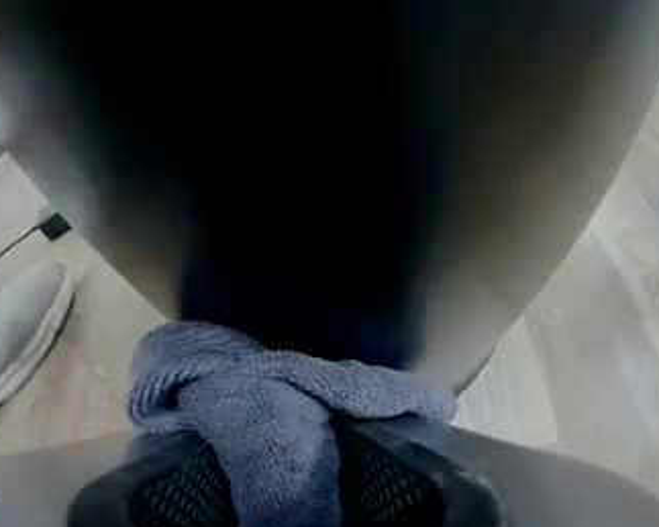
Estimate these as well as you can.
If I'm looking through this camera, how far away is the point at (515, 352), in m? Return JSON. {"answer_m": 0.182}
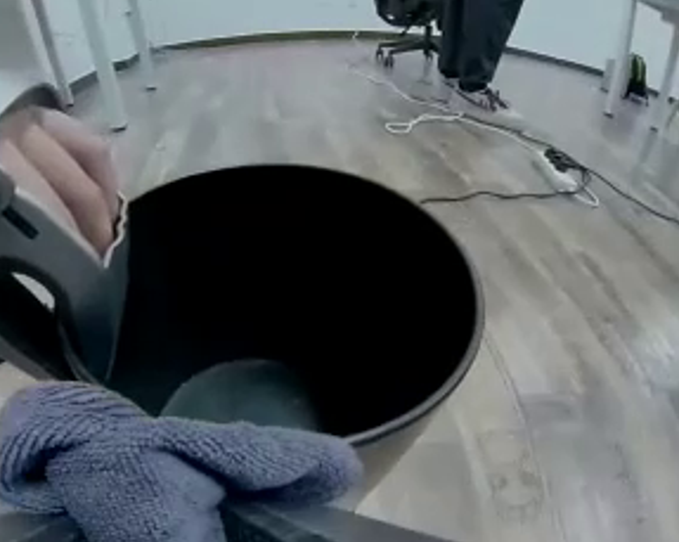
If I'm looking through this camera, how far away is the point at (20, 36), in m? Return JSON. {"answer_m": 1.163}
